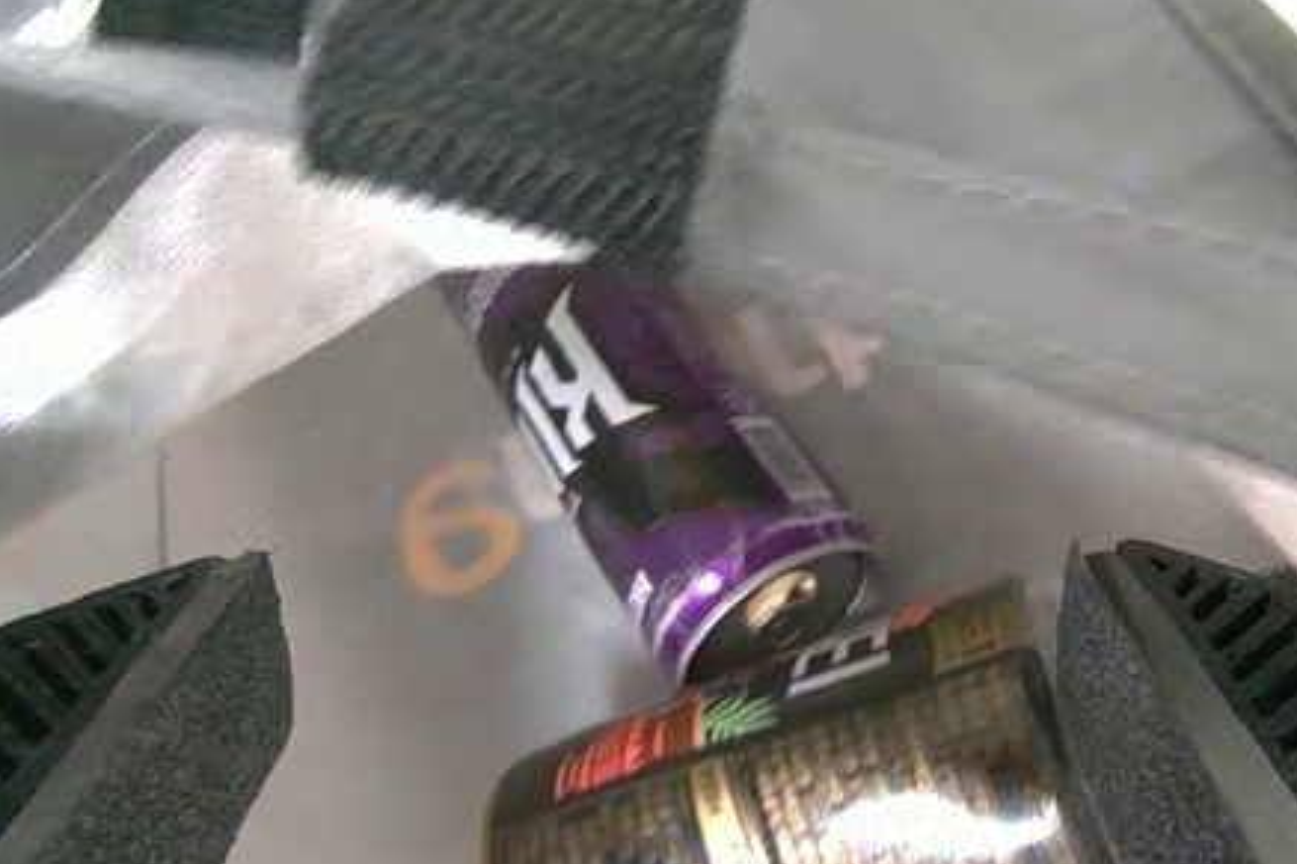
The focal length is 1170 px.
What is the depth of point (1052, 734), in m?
0.19
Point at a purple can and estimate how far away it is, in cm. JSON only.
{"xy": [737, 559], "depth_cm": 24.2}
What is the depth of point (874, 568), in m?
0.26
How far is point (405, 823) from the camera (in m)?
0.29
